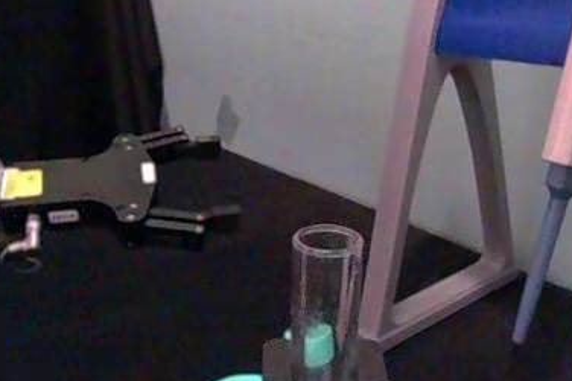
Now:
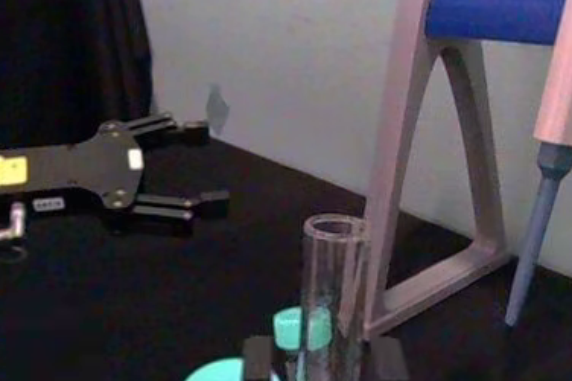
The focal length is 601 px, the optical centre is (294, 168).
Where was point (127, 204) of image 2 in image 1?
[139, 218]
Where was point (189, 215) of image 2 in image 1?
[201, 229]
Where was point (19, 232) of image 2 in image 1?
[34, 243]
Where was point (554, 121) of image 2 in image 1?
[562, 142]
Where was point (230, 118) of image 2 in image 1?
[240, 129]
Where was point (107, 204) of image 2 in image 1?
[120, 218]
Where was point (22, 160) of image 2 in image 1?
[37, 173]
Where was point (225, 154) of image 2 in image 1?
[237, 167]
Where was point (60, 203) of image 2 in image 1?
[74, 215]
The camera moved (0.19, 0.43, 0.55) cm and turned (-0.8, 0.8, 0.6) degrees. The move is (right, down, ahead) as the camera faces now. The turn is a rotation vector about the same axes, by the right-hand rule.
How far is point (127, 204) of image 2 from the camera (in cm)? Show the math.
In image 1: (139, 218)
Lens distortion: small
Corrected for the turn = (139, 218) rotated by (0.8, -0.8, -0.6) degrees = (131, 211)
Disparity in y = 211 - 204 = 7 px, too small to triangulate
Depth by eye ≈ 36.4 cm
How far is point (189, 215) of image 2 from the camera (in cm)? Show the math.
In image 1: (201, 229)
Lens distortion: small
Corrected for the turn = (201, 229) rotated by (0.8, -0.8, -0.6) degrees = (193, 222)
Disparity in y = 222 - 215 = 7 px, too small to triangulate
Depth by eye ≈ 36.8 cm
